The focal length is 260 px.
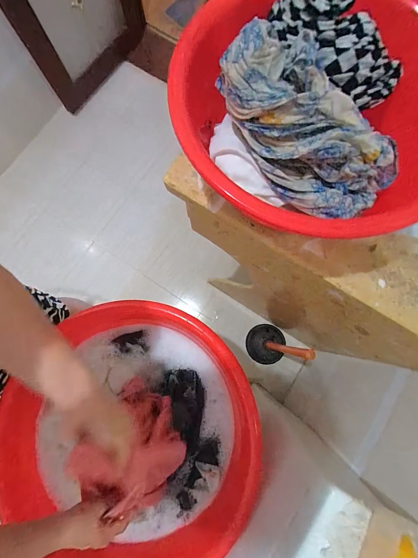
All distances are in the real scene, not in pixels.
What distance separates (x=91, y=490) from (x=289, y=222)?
0.51 meters

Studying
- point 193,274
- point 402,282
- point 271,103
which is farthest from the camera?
point 193,274

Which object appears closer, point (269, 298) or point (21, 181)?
point (269, 298)

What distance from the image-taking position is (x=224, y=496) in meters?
0.55

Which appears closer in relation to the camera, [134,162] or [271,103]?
[271,103]

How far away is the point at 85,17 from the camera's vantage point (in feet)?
3.56

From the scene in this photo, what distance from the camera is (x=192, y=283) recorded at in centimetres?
116.4

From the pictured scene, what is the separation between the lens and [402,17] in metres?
0.28

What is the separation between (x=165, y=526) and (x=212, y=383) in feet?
0.98

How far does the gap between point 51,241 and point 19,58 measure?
0.74 metres

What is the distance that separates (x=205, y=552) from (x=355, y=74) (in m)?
0.77

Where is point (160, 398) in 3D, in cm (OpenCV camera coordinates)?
(-10.6, 26.0, 57.1)

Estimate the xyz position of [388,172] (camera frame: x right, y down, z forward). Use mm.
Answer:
(205, -121, 299)

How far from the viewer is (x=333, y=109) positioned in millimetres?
246

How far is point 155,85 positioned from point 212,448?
1.49m

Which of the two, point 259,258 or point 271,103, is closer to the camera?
point 271,103

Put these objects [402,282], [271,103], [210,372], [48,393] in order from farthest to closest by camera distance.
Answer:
[210,372] > [402,282] > [48,393] > [271,103]

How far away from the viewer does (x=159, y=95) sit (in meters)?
1.24

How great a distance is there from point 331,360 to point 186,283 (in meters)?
0.65

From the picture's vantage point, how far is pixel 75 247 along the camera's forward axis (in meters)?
1.28

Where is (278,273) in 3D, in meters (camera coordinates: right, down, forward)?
(0.134, -0.010, 0.504)

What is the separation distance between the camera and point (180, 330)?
0.60 meters

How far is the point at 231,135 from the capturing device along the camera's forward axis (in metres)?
0.31
